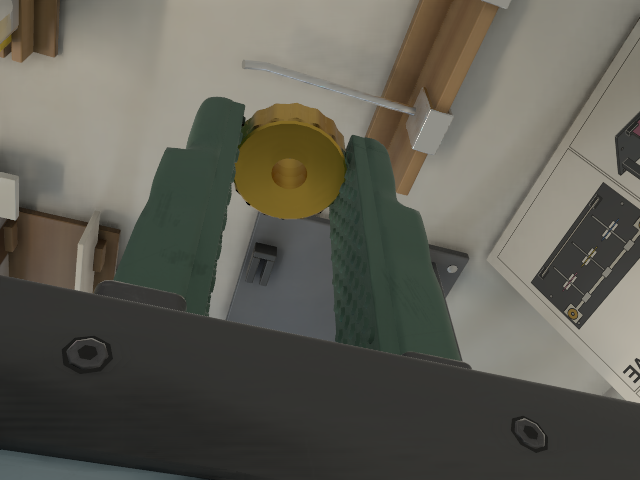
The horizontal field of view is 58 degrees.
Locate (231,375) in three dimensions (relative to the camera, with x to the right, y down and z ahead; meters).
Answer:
(-0.009, 0.014, 0.061)

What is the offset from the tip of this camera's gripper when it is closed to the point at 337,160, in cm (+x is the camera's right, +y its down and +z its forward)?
(1.2, 0.4, -1.3)

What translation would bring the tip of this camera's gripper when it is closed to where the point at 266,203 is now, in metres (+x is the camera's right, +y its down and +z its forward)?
(-0.005, 0.014, -0.006)

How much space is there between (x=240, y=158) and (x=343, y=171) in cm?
2.5

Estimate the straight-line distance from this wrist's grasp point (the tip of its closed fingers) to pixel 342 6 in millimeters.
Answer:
221

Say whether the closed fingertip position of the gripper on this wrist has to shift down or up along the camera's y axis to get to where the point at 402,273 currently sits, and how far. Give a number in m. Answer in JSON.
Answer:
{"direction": "down", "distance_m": 0.029}

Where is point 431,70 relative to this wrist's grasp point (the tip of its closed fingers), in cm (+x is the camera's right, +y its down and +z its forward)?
(7.3, -7.6, 18.5)

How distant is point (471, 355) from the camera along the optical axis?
53.2 cm

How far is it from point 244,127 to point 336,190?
27mm

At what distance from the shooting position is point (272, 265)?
43.4 centimetres

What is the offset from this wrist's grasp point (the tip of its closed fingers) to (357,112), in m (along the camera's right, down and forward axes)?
(0.033, -0.061, 0.230)

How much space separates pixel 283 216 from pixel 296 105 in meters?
0.028

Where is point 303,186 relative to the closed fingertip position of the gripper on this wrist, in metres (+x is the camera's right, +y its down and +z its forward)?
(0.004, 0.010, -0.009)

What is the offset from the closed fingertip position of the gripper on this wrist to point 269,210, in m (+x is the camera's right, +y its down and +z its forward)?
(-0.005, 0.016, -0.005)

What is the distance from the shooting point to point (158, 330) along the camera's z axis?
63 mm

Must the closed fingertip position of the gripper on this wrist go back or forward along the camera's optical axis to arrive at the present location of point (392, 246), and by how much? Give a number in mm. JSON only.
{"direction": "back", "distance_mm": 39}

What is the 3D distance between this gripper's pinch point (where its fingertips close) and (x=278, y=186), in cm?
1.4

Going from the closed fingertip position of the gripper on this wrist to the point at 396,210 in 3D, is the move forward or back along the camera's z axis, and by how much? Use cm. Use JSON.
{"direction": "back", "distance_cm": 2.8}

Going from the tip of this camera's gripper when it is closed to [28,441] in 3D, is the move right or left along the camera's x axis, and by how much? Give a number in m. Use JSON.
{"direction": "left", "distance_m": 0.017}

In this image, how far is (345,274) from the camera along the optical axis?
11.9 cm
